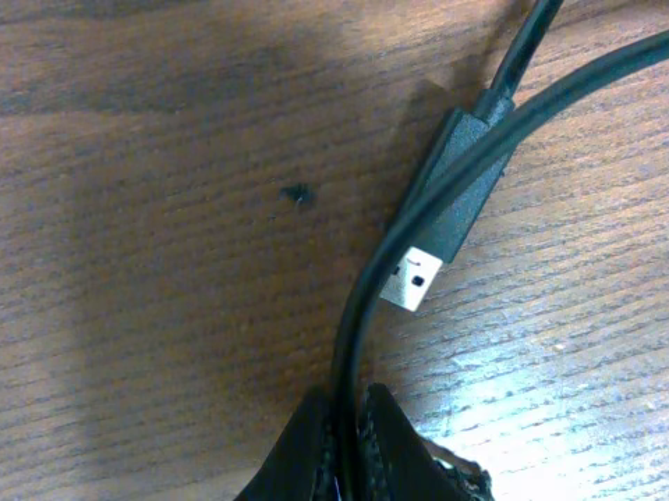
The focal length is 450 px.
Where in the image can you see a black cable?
(346,354)

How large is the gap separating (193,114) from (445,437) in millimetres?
88

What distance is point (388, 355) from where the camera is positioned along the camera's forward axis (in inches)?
3.85

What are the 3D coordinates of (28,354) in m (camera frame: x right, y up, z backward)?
(-0.064, -0.022, -0.095)

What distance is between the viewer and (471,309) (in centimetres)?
9.7

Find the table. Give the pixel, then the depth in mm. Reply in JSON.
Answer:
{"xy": [106, 279], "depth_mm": 95}

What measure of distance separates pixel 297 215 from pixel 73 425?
0.066 meters

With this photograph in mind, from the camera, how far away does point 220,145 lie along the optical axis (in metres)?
0.093

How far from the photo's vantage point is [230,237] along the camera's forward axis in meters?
0.095

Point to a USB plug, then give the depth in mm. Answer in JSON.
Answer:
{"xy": [445, 209], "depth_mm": 86}

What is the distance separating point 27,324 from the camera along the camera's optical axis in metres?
0.095

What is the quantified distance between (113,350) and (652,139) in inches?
4.88

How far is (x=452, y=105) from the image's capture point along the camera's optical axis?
0.094m

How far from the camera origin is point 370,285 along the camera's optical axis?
0.091 meters

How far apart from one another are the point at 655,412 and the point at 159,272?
0.115m

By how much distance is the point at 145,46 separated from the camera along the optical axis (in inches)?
3.59

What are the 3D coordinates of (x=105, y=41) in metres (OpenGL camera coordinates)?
(-0.046, 0.042, -0.091)
